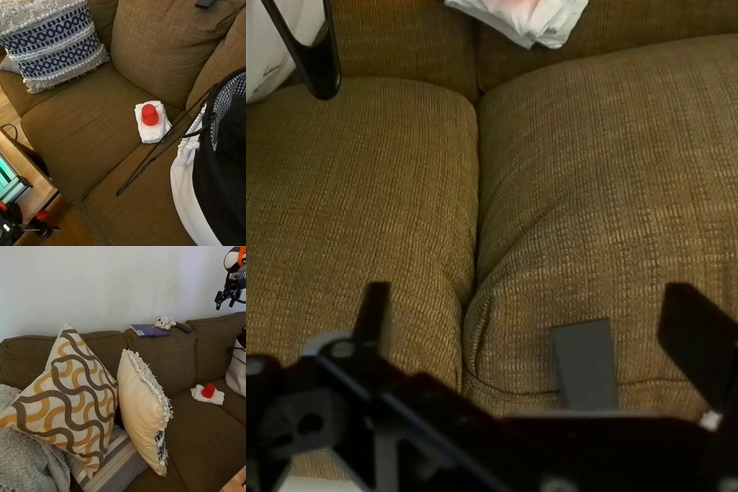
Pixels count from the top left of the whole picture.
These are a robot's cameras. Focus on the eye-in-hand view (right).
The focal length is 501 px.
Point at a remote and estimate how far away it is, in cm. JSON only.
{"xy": [585, 366], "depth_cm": 41.1}
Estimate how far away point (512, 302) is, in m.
0.440
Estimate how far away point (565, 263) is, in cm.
44.1
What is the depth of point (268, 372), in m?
0.105
